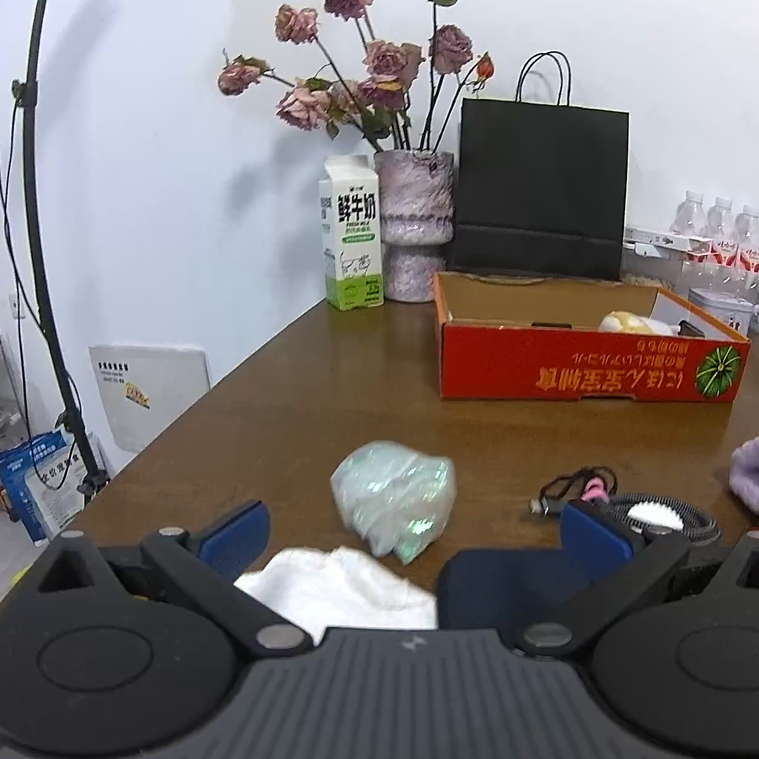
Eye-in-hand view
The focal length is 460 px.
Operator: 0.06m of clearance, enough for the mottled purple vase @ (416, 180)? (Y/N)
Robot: N
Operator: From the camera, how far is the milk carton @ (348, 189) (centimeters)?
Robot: roughly 60.8cm
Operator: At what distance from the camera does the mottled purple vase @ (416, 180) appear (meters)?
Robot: roughly 0.620m
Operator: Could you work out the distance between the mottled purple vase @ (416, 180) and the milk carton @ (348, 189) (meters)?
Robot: roughly 0.100m
